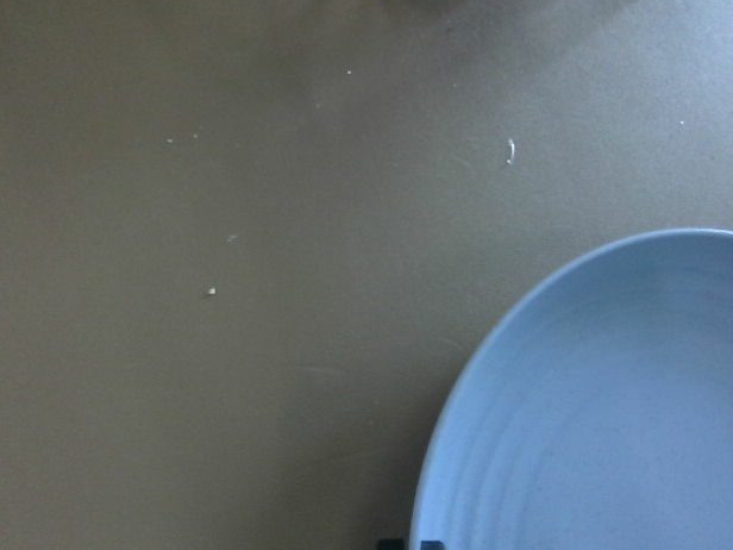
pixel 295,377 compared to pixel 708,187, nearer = Pixel 295,377.
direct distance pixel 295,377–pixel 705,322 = 6 in.
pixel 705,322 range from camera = 8 in.
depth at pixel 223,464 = 6 in.
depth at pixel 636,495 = 7 in.
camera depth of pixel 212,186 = 7 in.
